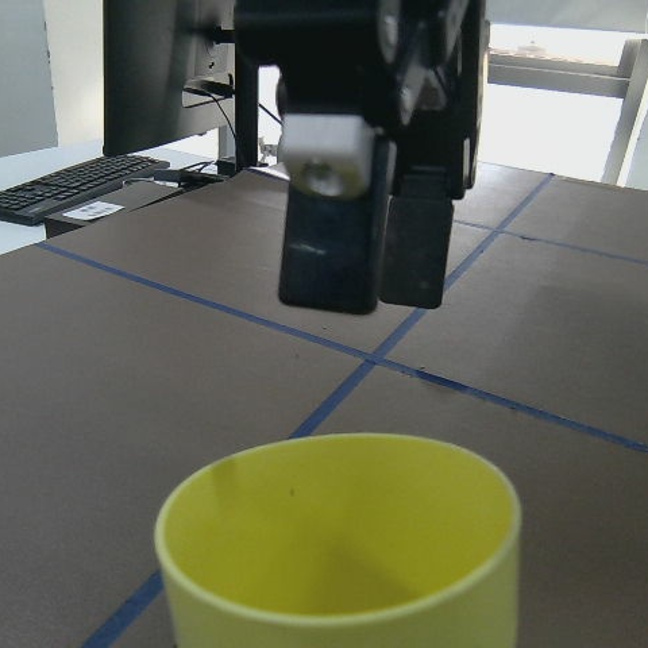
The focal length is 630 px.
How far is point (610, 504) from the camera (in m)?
0.375
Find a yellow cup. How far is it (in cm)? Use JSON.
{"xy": [336, 540], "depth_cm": 16.4}
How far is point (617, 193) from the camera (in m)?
1.030
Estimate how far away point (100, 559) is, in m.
0.315
